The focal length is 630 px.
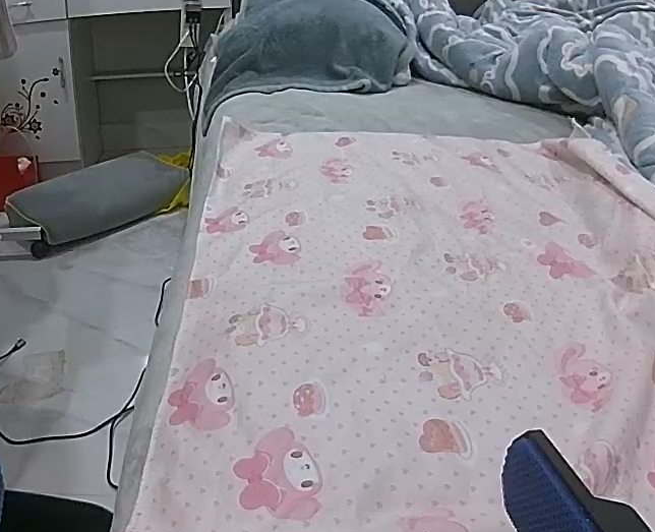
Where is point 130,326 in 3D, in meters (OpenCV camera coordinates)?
(-0.392, 0.122, 1.207)

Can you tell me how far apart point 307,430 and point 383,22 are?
1.067 meters

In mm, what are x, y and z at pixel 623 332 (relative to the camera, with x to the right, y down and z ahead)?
(234, 51, 451)

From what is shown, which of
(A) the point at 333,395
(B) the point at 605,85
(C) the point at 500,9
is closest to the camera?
(A) the point at 333,395

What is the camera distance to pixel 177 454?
356 mm

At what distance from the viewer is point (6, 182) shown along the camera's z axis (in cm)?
162.9

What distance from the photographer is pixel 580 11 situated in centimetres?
166.8

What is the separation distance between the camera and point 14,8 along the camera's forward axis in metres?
1.535

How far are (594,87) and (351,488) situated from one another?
879 mm

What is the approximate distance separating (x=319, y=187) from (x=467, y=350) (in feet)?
1.057

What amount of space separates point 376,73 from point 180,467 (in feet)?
3.279

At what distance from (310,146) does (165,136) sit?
1334 mm

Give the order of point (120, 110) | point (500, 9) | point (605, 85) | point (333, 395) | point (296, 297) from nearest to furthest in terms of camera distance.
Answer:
point (333, 395)
point (296, 297)
point (605, 85)
point (500, 9)
point (120, 110)

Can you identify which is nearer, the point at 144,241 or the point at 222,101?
the point at 222,101

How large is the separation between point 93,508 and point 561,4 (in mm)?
1814

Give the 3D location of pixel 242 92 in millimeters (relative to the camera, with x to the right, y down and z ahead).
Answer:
(-157, -330, 1148)

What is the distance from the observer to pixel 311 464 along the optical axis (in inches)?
13.45

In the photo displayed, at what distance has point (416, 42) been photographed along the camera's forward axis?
130.7 centimetres

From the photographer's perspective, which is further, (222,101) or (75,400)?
(222,101)

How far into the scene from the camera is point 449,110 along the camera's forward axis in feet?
3.484

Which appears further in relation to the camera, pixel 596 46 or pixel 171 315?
pixel 596 46

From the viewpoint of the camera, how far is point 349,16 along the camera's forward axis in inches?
48.36

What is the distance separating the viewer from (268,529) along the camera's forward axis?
30.0 centimetres
